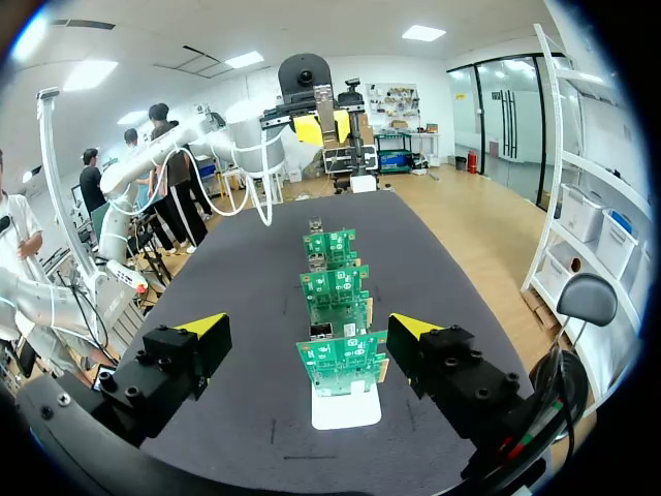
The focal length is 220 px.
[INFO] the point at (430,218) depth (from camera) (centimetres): 204.6
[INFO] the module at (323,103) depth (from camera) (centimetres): 16.0
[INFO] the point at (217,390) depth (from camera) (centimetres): 22.9
